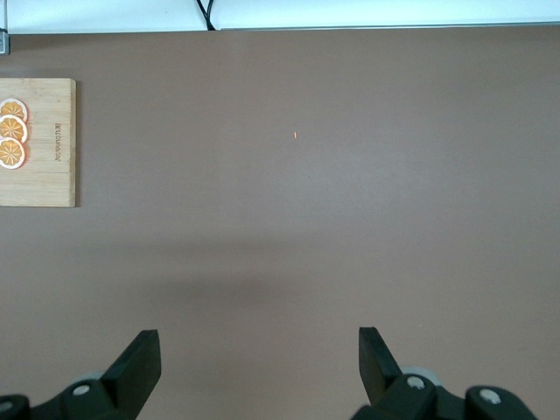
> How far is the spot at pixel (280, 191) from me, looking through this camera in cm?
61.9 centimeters
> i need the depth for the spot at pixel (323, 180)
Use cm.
61.5 centimeters
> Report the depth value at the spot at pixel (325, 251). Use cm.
61.7 centimeters
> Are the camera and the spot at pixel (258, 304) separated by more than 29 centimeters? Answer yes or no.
yes
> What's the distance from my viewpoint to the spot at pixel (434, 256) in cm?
60.8 centimeters
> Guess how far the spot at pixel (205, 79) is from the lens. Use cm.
62.1 centimeters
